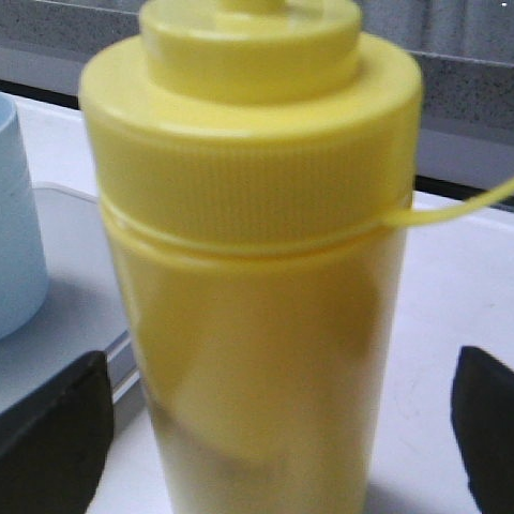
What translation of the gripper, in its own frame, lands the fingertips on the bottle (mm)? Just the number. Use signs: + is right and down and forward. -7, -60, -18
